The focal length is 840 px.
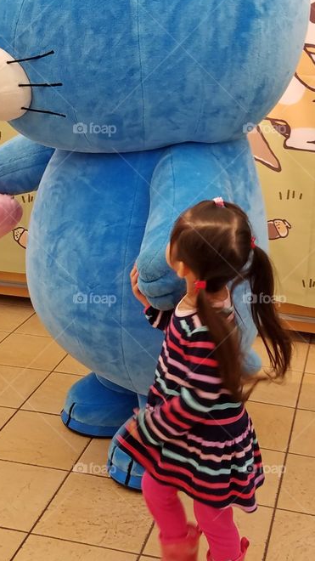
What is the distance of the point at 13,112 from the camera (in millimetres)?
2092

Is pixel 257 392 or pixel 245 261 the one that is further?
pixel 257 392

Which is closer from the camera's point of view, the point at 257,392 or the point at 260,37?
the point at 260,37

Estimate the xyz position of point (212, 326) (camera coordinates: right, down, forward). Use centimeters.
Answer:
(12, 10, 182)

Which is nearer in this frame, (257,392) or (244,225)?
(244,225)

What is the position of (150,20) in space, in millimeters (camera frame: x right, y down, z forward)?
(-16, -601, 1937)

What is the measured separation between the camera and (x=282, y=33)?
207cm

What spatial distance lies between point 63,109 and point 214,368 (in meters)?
0.74

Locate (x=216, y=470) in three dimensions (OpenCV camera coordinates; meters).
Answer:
(0.13, 0.44, 1.97)

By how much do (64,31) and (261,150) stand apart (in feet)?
5.30

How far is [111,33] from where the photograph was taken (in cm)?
195

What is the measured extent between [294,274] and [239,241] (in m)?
1.79

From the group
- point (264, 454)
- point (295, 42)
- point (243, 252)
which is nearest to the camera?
point (243, 252)

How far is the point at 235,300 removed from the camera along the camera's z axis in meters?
2.23

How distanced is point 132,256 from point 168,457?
0.53m

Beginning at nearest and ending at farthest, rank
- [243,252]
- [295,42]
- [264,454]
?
1. [243,252]
2. [295,42]
3. [264,454]

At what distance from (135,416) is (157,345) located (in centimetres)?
22

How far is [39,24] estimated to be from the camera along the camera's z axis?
6.49 ft

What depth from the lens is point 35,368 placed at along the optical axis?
133 inches

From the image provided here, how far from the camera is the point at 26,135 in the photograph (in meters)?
2.23

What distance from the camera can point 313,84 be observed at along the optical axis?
330cm

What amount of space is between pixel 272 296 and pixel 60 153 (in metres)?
0.82

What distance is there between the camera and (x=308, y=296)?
11.7ft
